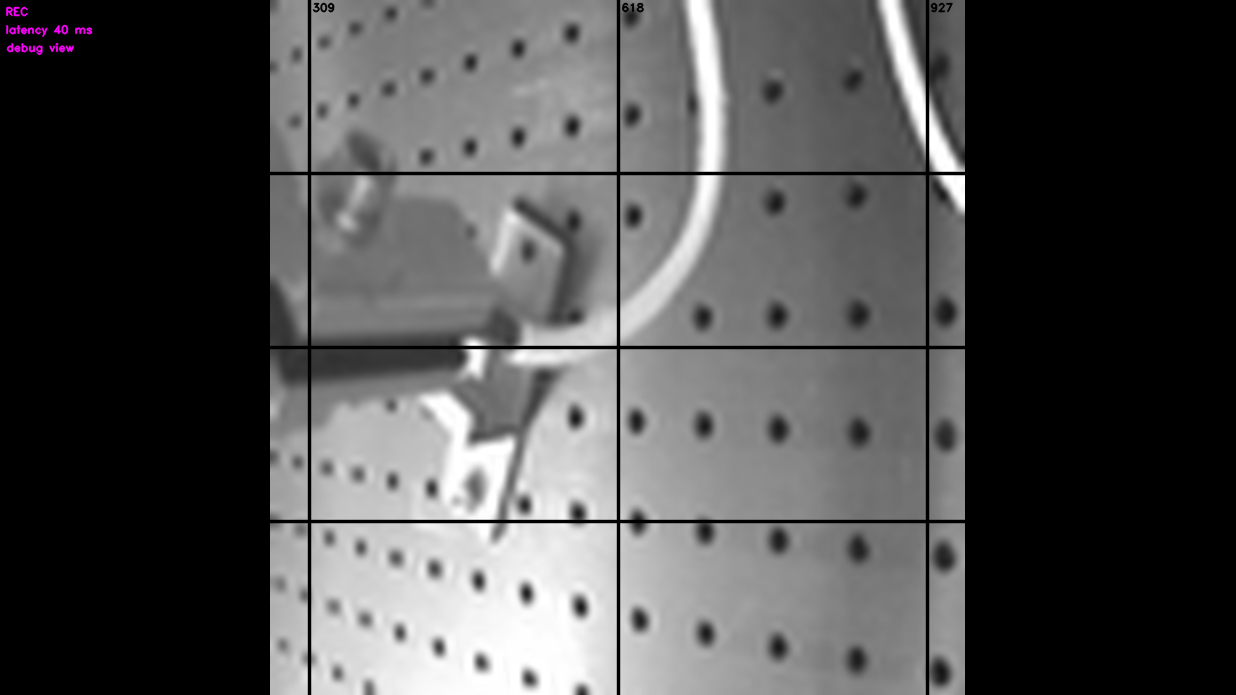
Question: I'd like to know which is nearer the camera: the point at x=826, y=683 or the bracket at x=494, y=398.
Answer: the point at x=826, y=683

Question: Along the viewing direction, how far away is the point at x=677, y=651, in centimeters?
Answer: 25.7 centimetres

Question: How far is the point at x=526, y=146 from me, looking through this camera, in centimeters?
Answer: 28.6 centimetres

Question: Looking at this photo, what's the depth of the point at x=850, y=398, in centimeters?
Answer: 22.1 centimetres

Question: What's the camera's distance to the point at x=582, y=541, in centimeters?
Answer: 27.8 centimetres

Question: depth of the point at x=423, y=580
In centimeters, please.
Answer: 32.6 centimetres

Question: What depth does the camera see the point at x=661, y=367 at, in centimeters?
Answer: 25.7 centimetres

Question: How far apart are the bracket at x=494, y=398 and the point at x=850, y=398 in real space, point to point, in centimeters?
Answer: 11.9 centimetres

